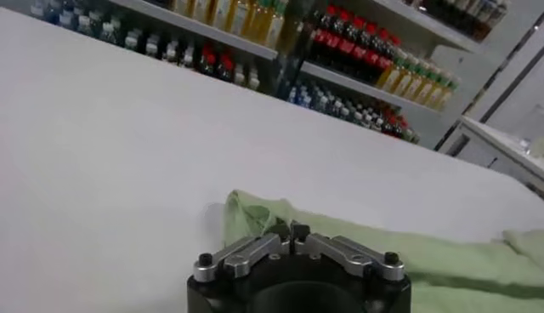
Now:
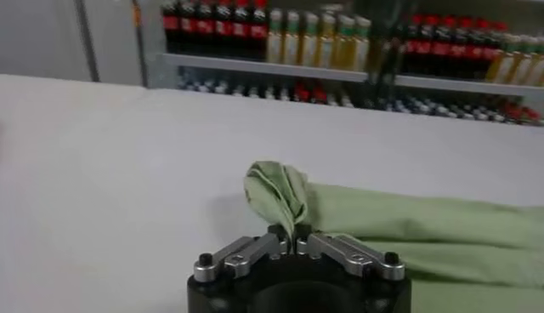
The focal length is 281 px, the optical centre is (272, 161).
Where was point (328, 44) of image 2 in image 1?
[243, 10]
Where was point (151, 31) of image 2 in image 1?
out of view
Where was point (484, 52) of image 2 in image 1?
[379, 60]
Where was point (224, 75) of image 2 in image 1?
[120, 11]
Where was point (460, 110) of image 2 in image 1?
[353, 108]
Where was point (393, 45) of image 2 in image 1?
[305, 29]
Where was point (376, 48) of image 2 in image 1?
[289, 27]
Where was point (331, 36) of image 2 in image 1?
[248, 3]
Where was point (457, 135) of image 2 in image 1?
[332, 134]
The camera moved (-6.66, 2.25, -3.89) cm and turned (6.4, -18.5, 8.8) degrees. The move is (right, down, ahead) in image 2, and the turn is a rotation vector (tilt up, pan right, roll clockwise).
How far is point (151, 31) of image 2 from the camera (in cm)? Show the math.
In image 1: out of view, so can't triangulate
Estimated depth ≈ 112.9 cm
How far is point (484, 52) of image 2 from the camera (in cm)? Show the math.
In image 1: (379, 60)
Lens distortion: small
Without the rotation = (379, 60) rotated by (-6.4, 18.5, -8.8) degrees = (476, 54)
Shift in x = 476 - 484 = -8 px, too small to triangulate
Estimated depth ≈ 116.3 cm
